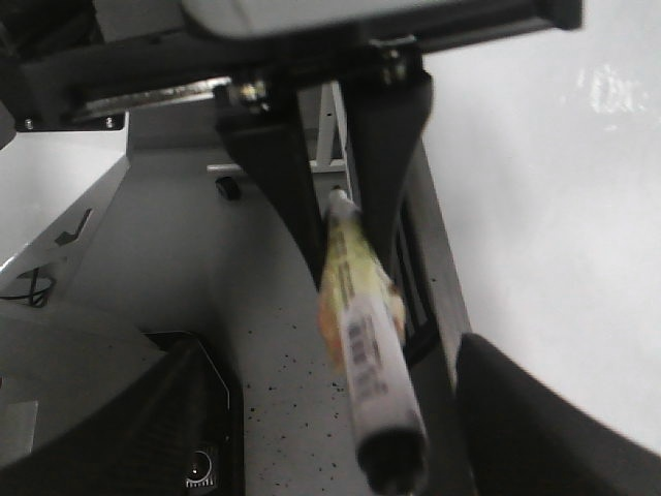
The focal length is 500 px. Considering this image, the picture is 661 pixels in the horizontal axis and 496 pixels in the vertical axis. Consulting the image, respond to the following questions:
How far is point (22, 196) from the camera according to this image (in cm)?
46.8

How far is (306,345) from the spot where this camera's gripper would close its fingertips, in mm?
1028

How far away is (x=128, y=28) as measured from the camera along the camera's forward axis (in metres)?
0.14

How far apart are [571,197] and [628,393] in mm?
101

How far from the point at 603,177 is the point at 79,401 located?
0.59m

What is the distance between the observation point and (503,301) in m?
0.29

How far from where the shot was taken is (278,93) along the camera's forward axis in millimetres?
134

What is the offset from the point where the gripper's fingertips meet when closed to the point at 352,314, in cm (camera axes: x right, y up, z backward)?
(0.4, 1.1, -1.8)

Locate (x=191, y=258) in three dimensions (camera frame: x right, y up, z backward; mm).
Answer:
(-339, -51, -1200)

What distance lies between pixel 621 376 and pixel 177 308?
1033 mm

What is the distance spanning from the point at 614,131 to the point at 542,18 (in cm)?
15.8

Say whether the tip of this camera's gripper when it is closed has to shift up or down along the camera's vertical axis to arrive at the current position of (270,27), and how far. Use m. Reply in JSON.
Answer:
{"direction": "up", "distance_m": 0.061}

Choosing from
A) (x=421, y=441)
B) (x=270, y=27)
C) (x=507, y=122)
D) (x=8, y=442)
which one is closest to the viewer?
(x=270, y=27)

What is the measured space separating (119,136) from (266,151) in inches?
14.87

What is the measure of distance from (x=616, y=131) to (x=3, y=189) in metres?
0.49

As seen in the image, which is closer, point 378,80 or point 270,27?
point 270,27

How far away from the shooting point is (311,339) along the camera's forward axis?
112.9 centimetres

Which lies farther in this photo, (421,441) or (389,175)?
(389,175)

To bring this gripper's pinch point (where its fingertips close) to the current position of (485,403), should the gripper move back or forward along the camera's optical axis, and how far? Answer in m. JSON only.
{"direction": "back", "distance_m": 0.021}

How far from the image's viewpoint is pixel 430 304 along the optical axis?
0.33m

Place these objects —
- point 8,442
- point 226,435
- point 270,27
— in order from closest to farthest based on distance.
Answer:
point 270,27
point 8,442
point 226,435

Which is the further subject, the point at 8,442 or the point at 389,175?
the point at 8,442

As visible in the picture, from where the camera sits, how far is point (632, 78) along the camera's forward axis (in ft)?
0.87

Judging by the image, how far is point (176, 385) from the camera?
9.1 cm

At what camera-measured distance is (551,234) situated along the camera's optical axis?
0.911 feet

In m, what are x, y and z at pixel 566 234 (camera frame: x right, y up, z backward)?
(0.124, 0.002, -0.272)

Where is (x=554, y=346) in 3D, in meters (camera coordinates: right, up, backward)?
(0.113, -0.057, -0.263)
